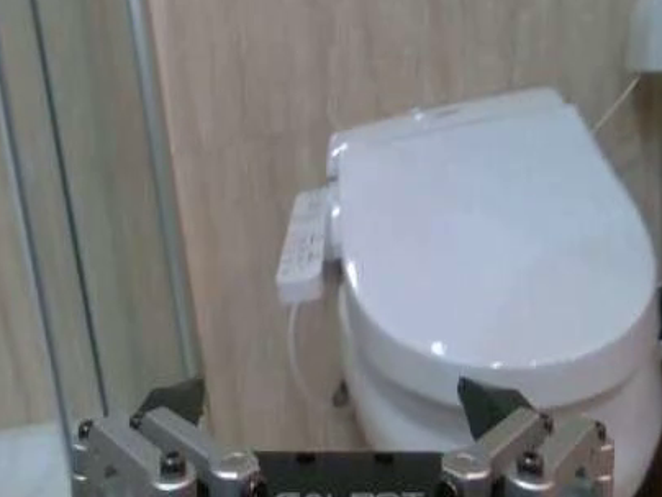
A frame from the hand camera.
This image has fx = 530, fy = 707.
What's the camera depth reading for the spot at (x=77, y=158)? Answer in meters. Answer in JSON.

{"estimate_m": 1.167}

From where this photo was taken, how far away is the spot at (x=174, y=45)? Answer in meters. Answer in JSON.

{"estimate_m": 1.180}

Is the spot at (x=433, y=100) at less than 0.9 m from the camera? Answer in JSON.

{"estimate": false}

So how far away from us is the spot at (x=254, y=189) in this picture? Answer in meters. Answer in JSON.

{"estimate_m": 1.232}

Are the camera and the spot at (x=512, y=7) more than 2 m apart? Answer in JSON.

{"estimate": false}

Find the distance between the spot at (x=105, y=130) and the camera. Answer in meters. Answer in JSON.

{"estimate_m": 1.211}

